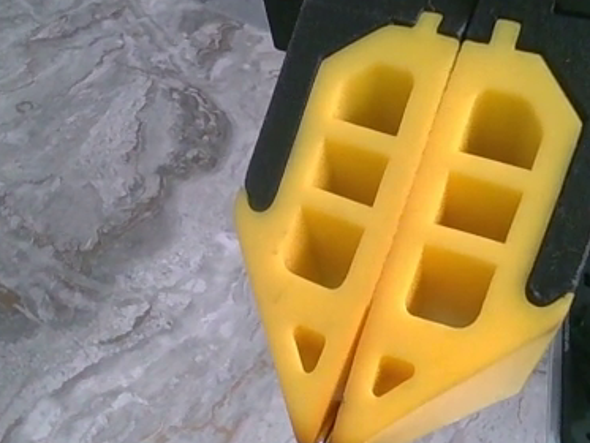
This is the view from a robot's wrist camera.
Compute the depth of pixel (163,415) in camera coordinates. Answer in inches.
approximately 13.6 in
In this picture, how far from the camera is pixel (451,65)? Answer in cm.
approximately 9.0 cm
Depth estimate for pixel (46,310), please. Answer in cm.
approximately 37.3 cm
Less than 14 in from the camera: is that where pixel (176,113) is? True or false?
false
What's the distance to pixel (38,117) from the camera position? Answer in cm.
approximately 48.2 cm
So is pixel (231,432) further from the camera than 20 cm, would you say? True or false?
true
